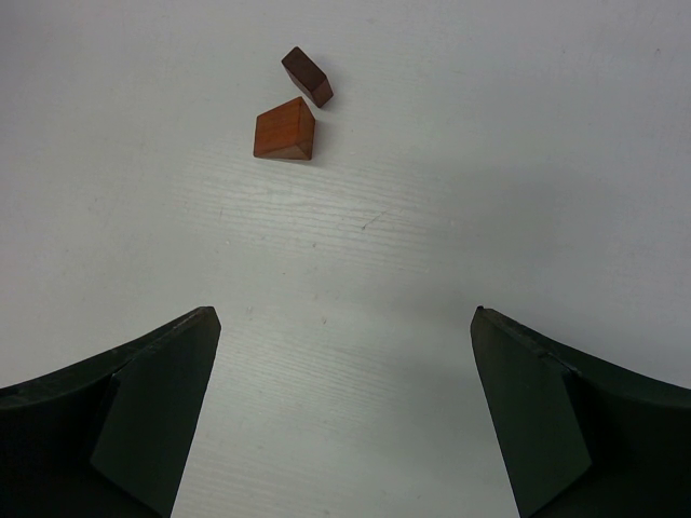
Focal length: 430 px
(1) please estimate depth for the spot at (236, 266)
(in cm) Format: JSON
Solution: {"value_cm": 29.6}
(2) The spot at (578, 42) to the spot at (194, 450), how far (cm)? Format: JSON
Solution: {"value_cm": 37.5}
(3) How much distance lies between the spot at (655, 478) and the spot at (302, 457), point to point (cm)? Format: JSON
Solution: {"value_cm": 25.9}
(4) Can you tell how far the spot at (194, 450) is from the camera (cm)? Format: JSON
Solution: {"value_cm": 29.7}
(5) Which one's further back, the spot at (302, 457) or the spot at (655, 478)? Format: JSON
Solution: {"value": "spot at (302, 457)"}
